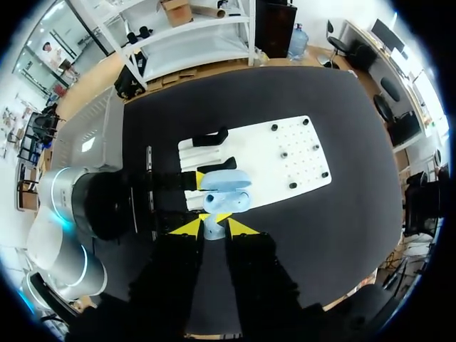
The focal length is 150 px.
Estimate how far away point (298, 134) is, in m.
0.282
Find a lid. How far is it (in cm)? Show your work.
Position in the image: (222, 179)
Edge pixels: (201, 180), (250, 180)
Span in the image = 250 - 201 = 49 px
Actual span ≈ 4.5 cm
Depth = focal length * actual span / span in the image = 150 * 4.5 / 49 = 13.8 cm
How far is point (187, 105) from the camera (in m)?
0.332
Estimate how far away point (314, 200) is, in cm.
25.0
